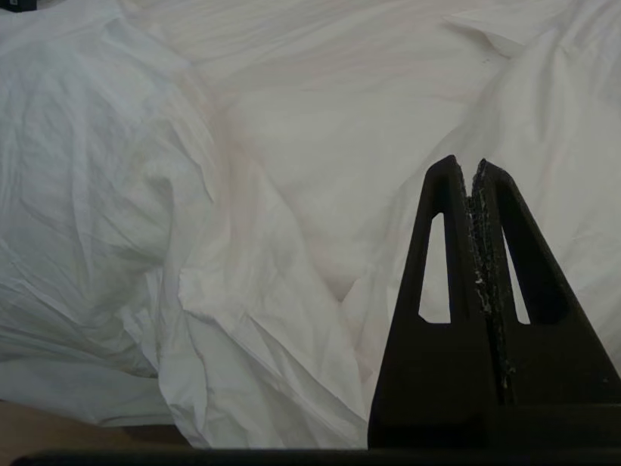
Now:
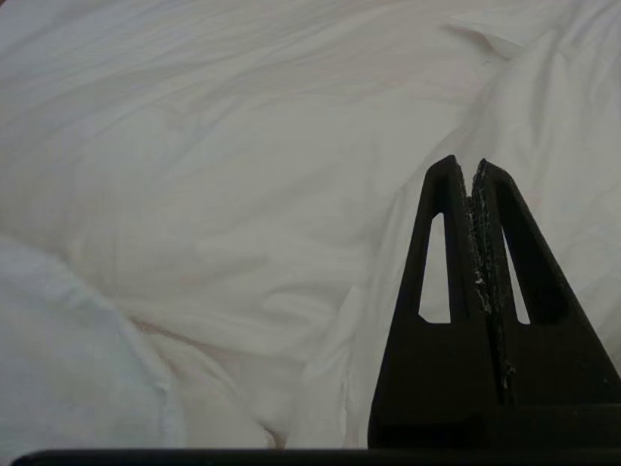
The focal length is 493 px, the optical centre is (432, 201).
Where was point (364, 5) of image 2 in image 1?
[365, 2]
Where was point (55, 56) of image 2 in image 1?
[53, 50]
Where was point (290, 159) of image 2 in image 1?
[290, 156]
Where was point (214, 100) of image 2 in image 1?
[214, 96]
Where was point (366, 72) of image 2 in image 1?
[367, 68]
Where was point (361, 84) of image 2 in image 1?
[362, 80]
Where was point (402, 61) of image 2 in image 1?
[403, 58]
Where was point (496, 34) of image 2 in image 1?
[498, 32]
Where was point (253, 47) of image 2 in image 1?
[252, 43]
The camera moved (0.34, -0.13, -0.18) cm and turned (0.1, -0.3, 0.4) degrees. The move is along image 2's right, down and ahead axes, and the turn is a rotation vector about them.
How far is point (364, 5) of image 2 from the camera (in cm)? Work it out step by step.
Match in image 1: (365, 2)
Lens distortion: small
With the camera's turn undone = (365, 2) rotated by (-0.1, 0.3, -0.4) degrees = (366, 4)
Disparity in x = 366 - 364 = 2 px, too small to triangulate
Depth: about 70.1 cm
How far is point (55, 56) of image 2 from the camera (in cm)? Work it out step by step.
Match in image 1: (53, 50)
Lens distortion: small
With the camera's turn undone = (53, 50) rotated by (-0.1, 0.3, -0.4) degrees = (56, 54)
Disparity in y = 54 - 56 = -2 px, too small to triangulate
Depth: about 56.5 cm
